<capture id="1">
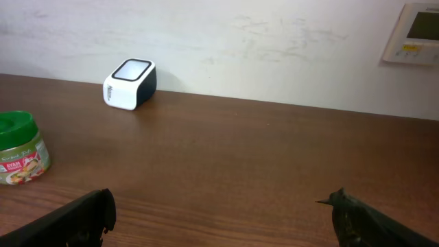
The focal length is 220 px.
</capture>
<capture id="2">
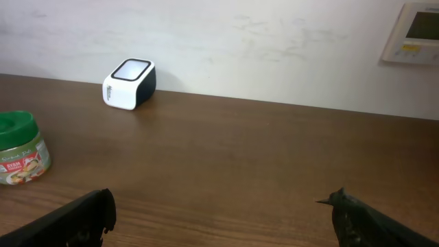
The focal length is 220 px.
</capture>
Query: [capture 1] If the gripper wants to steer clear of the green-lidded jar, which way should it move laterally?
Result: Right.
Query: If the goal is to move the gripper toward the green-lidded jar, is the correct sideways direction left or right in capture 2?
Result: Left.
